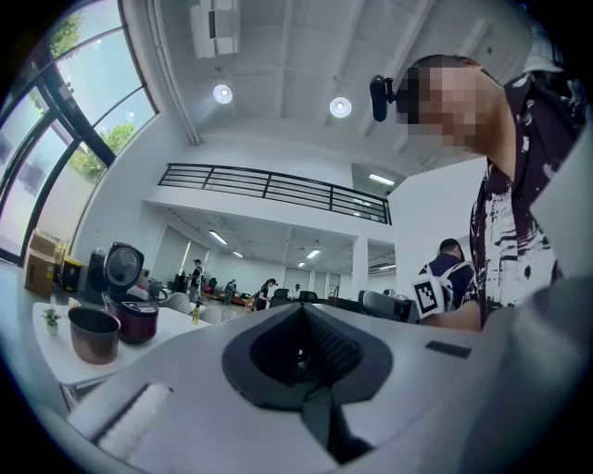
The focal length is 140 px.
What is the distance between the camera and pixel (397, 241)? 285 centimeters
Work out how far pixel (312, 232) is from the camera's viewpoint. 363 centimeters
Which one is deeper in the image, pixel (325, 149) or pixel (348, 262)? pixel (348, 262)
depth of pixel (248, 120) 382 centimeters
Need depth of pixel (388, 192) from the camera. 362 centimeters
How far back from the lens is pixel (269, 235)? 418 centimeters
